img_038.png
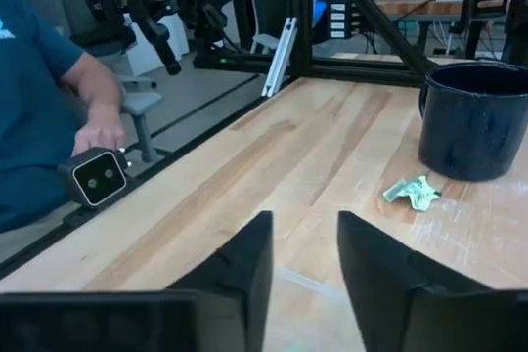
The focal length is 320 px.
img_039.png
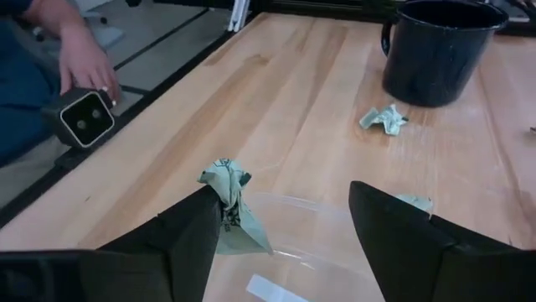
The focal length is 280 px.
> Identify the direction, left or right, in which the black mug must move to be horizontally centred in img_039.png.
Left
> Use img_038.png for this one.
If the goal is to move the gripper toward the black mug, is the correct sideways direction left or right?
Right
